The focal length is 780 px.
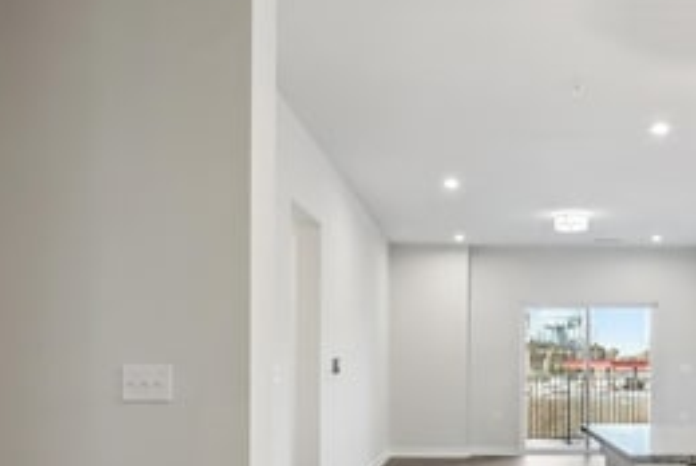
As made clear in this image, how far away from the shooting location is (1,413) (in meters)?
2.88

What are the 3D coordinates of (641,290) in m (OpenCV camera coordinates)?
(3.81, 0.73, 9.74)

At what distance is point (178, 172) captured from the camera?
9.62 feet

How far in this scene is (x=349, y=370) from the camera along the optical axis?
6.86 m

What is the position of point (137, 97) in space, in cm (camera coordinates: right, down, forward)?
(-69, -44, 299)

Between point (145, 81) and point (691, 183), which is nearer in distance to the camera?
point (145, 81)

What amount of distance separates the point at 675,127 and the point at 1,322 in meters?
3.97

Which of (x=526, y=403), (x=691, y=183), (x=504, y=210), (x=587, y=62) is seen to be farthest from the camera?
(x=526, y=403)

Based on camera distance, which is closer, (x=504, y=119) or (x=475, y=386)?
(x=504, y=119)

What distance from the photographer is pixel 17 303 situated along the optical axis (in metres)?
2.93

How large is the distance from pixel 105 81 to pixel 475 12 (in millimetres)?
1511

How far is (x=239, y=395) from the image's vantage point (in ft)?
9.16

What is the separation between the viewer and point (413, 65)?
4154 millimetres

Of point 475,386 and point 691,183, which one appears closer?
point 691,183

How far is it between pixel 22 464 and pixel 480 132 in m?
3.44

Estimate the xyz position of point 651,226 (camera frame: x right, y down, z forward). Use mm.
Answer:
(3335, -84, 8283)

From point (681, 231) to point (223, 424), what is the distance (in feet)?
23.7

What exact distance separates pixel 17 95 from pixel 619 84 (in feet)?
9.43

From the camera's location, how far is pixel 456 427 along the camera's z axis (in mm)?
9514

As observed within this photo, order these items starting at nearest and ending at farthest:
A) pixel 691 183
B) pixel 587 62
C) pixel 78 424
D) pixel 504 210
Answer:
pixel 78 424, pixel 587 62, pixel 691 183, pixel 504 210

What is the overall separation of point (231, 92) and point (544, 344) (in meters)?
7.77

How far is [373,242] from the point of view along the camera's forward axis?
8.56m

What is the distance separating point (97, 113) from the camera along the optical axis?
300 cm
